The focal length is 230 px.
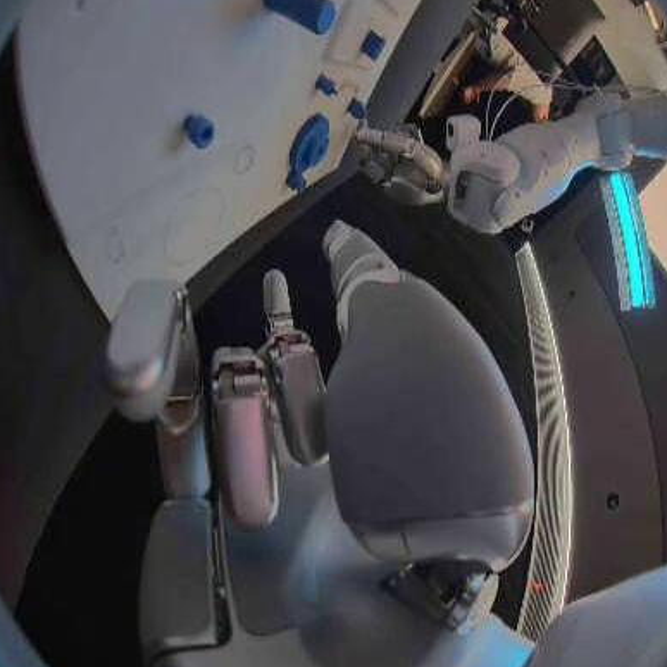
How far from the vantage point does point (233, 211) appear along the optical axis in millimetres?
204

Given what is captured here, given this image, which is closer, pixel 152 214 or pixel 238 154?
pixel 152 214

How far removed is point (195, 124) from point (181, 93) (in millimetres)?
15

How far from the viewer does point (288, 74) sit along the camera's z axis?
0.137 m

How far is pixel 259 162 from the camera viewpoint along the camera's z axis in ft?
0.622

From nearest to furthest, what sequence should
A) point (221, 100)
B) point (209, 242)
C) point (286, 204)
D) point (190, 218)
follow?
point (221, 100), point (190, 218), point (209, 242), point (286, 204)

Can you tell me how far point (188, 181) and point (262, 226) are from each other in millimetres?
170

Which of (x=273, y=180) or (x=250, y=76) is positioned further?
(x=273, y=180)

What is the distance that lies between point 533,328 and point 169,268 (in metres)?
2.274

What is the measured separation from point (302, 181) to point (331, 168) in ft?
0.473

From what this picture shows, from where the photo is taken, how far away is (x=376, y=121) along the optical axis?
1.290 ft

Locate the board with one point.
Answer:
(137, 52)

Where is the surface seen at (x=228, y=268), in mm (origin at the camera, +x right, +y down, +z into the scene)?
(-138, -68, 281)

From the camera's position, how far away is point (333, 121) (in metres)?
0.254

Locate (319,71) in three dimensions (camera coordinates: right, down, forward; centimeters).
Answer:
(-1.4, -19.4, 16.2)

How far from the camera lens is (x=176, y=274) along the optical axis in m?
0.179

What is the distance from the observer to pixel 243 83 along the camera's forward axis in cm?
10.7

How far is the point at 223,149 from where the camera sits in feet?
0.454
